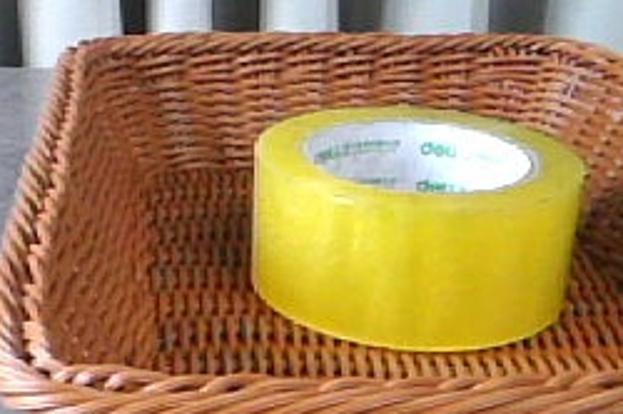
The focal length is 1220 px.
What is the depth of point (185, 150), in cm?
54.9
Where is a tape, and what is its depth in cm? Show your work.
Pixel: (412, 228)
Endpoints: (255, 215), (573, 241)
Size in the image = sqrt((573 - 255)^2 + (241 - 215)^2) = 319 px
True size ≈ 10.6 cm
Distance from the camera = focal length * true size / size in the image = 1220 * 10.6 / 319 = 40.5 cm
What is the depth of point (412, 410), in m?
0.26
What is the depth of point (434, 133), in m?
0.45
